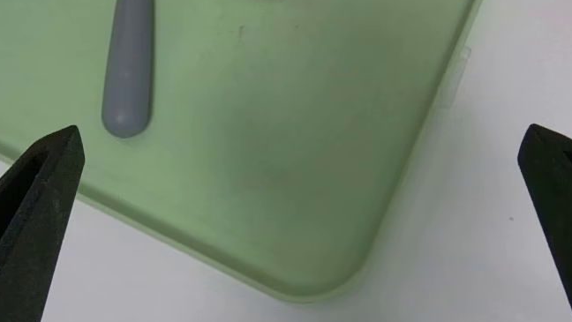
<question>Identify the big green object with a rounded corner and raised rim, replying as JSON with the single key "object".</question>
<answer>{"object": "tray"}</answer>
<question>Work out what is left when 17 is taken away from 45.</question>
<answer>28</answer>
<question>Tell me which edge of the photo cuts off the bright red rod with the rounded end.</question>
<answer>The rod is grey rather than red, and it is cut off by the top edge.</answer>
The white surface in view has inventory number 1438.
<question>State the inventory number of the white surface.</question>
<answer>It's 1438.</answer>
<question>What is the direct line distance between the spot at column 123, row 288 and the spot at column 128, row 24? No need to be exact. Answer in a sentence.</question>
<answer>Taking depth into account, the spot at column 123, row 288 and the spot at column 128, row 24 are 0.14 m apart.</answer>
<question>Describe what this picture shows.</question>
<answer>A green tray with a grey, round-ended rod or handle on it sits on a white surface, with dark gripper jaws at the left and right edges.</answer>
